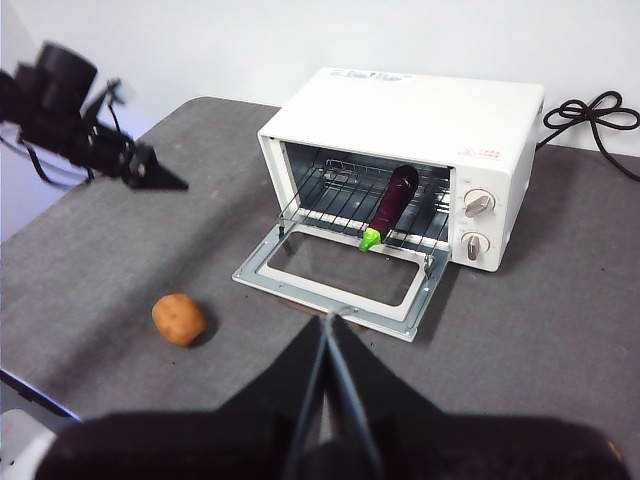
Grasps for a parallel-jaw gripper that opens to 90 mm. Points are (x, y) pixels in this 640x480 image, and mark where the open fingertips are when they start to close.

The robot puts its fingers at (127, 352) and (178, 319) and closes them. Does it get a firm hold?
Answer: No

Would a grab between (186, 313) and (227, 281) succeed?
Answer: No

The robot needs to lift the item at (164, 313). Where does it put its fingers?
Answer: [[156, 339], [206, 306]]

